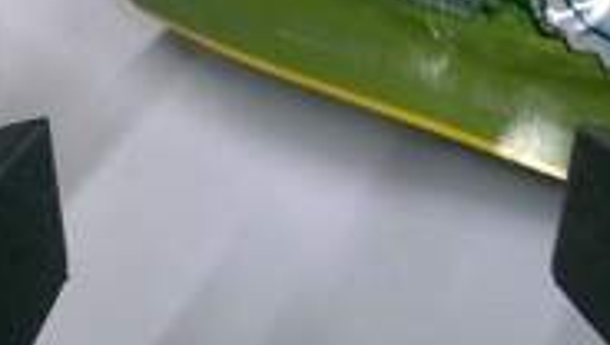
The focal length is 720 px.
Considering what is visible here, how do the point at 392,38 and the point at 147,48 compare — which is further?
the point at 147,48

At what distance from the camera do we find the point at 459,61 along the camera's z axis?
146 mm

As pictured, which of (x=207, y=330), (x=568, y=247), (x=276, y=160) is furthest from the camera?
(x=276, y=160)

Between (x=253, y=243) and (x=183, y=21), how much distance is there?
2.01 inches

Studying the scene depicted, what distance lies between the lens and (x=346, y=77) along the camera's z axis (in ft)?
0.493

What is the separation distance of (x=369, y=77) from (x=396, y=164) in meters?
0.020

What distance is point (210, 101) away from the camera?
0.533 ft

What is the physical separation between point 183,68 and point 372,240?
60 millimetres

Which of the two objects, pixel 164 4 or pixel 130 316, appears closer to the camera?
pixel 130 316

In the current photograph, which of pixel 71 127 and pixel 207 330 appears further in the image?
pixel 71 127

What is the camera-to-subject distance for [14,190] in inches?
3.50

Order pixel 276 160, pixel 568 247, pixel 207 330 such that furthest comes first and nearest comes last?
pixel 276 160
pixel 207 330
pixel 568 247

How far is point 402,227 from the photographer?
0.486 ft

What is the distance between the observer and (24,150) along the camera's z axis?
3.65 inches

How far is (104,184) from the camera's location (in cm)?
15.0

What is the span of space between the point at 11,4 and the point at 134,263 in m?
0.078

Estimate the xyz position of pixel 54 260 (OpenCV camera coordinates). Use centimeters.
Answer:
(-3.6, 1.3, 10.2)

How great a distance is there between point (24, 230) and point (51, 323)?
0.162 ft

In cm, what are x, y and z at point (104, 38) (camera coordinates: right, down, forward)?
(-4.8, -3.2, 17.1)

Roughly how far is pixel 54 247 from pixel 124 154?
55 millimetres

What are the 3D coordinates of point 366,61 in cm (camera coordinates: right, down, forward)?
(1.2, -2.3, 14.9)

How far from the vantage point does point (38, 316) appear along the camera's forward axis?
0.313 feet

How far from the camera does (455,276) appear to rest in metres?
0.143
